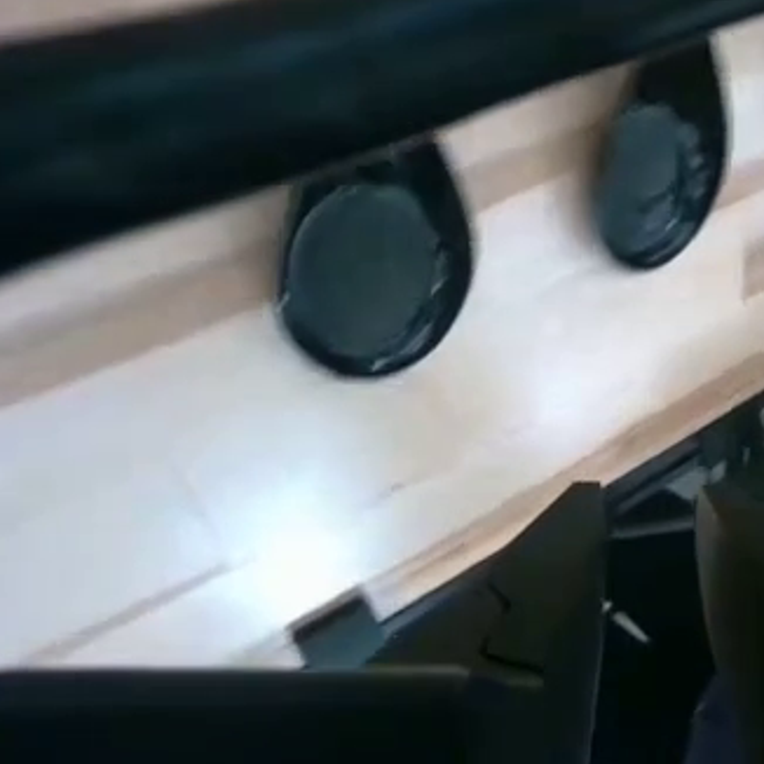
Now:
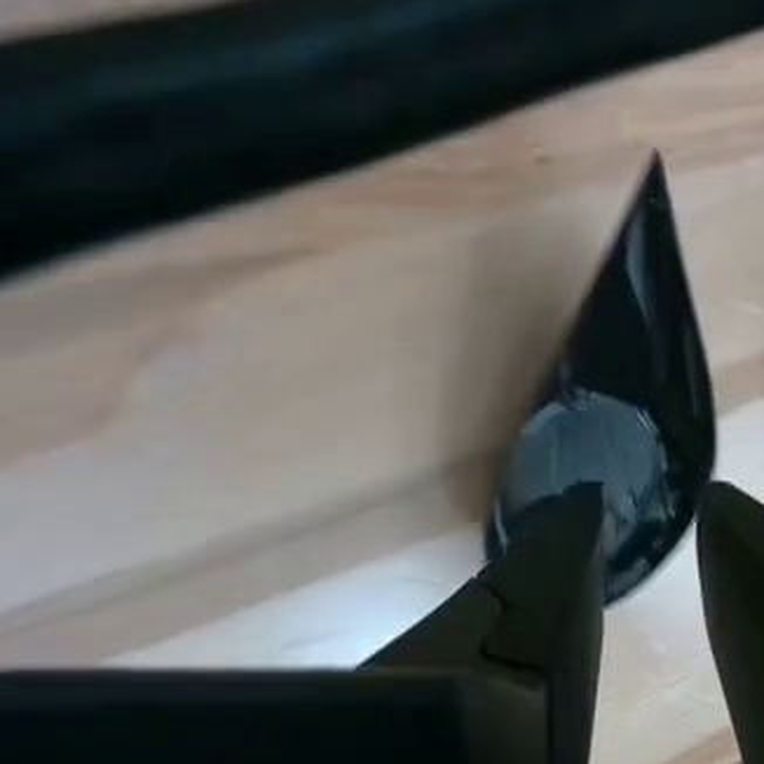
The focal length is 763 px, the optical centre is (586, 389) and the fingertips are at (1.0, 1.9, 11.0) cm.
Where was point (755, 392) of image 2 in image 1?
[511, 188]
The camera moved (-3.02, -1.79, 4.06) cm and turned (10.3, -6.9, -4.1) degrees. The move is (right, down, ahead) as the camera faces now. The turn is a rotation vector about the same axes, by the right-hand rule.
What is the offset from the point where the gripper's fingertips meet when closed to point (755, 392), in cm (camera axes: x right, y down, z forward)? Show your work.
Match in image 1: (511, 188)
Lens distortion: small
Without the rotation = (511, 188) rotated by (-10.3, 6.9, 4.1) degrees = (613, 329)
Parallax in x = 613 - 755 = -142 px
Pixels from centre = 613 - 586 = 27 px
Depth = (focal length × move right - pixels from centre × move ahead) / parallax = (763 × (-3.02) - 27 × 4.06) / (-142) = (-2304.26 - 109.62) / (-142) = -2413.88 / (-142) = 17.0 cm
Right of the camera = (x - centre x) × depth / focal length = (755 - 586) × 17.0 / 763 = 3.8 cm
Down from the camera = (y - centre y) × depth / focal length = (392 - 389) × 17.0 / 763 = 0.1 cm
Offset = (right, down, depth) - fingertips = (3.8, 0.1, 17.0) - (1.0, 1.9, 11.0) = (2.8, -1.8, 6.0) cm
Between the fingers? no
